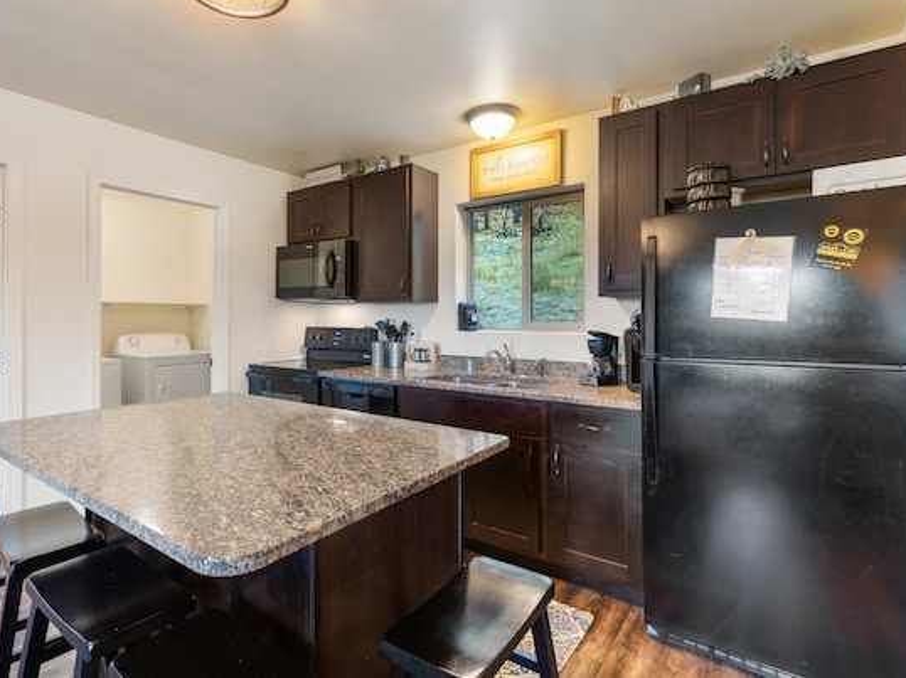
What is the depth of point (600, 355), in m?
2.584
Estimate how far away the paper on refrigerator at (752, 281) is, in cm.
169.1
